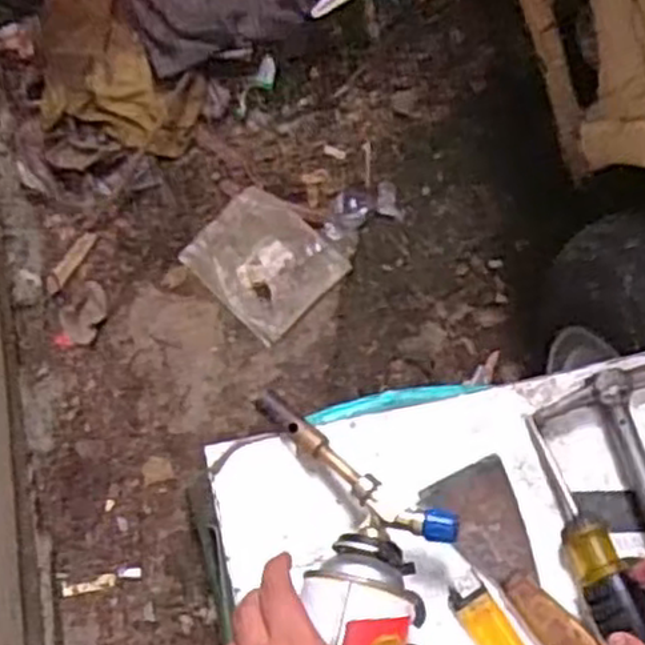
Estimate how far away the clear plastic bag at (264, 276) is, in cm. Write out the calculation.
Endpoints: (219, 212), (313, 305)
Actual span ≈ 15.9 cm
Apparent span = √((313 − 219)² + (305 − 212)²) = 132 px
Focal length ≈ 920 px
Distance from the camera = focal length × actual span / apparent span = 920 × 15.9 / 132 = 110.8 cm
